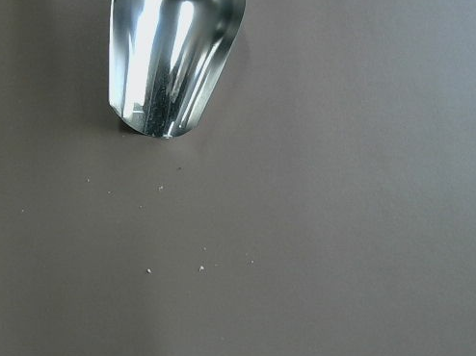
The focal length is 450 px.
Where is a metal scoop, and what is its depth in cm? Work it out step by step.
Location: (178, 6)
Edge pixels: (109, 26), (233, 38)
Apparent span = √((233 − 109)² + (38 − 26)²) = 125 px
Real span ≈ 9.0 cm
Depth = focal length × real span / apparent span = 450 × 9.0 / 125 = 32.4 cm
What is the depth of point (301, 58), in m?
0.36
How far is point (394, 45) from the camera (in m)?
0.36
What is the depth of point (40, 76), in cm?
35.3
